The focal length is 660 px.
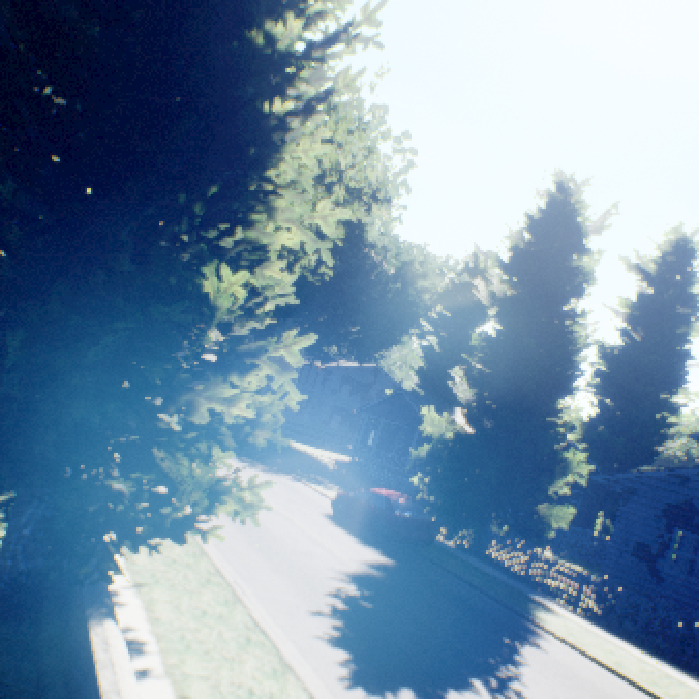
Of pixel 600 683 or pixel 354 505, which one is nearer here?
pixel 600 683

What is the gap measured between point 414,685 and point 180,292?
23.9ft

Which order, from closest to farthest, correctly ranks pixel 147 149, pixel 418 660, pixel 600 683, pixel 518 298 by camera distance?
pixel 147 149 → pixel 418 660 → pixel 600 683 → pixel 518 298

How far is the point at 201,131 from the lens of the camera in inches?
386

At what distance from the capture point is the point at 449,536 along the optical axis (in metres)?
27.3

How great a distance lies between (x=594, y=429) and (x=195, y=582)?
143ft

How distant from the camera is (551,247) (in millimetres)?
26692

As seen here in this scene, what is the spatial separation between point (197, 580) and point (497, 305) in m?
18.6

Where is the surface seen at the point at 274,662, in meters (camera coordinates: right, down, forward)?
(-1.08, 4.64, 9.72)

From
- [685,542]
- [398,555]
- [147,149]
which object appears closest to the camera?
[147,149]

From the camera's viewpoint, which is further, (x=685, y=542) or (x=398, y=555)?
(x=685, y=542)

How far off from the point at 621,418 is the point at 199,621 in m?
44.2

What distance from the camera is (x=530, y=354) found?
26155 mm

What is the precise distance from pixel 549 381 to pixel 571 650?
38.6 feet

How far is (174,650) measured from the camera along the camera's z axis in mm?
9213

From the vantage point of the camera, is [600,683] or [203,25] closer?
[203,25]

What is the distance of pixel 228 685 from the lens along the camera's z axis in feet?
28.2

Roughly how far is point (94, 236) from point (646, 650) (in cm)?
1752

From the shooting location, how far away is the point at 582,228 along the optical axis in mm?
25708

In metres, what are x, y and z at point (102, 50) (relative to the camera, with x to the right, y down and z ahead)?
(-3.08, -3.75, 8.68)

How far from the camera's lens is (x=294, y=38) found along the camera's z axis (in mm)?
9308

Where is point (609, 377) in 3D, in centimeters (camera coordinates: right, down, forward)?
(1996, 220, 4931)

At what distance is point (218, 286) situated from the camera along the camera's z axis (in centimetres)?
866
